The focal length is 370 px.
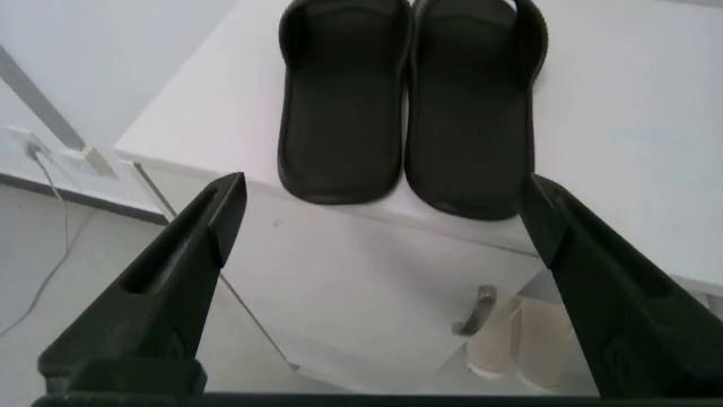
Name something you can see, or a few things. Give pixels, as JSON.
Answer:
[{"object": "black slippers", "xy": [465, 124]}]

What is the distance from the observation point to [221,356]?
96.8 centimetres

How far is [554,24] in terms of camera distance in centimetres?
37.0

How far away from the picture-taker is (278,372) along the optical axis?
0.956m
